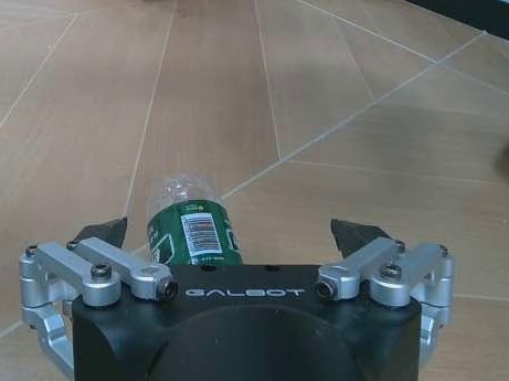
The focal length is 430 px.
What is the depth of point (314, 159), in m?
0.448
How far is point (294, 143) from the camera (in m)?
0.467
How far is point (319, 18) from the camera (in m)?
0.767
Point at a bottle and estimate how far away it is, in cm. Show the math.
Position in the image: (190, 232)
Edges: (149, 219), (229, 219)
Span in the image = 229 - 149 = 80 px
Physical span ≈ 5.5 cm
Depth = focal length * physical span / span in the image = 430 * 5.5 / 80 = 29.6 cm
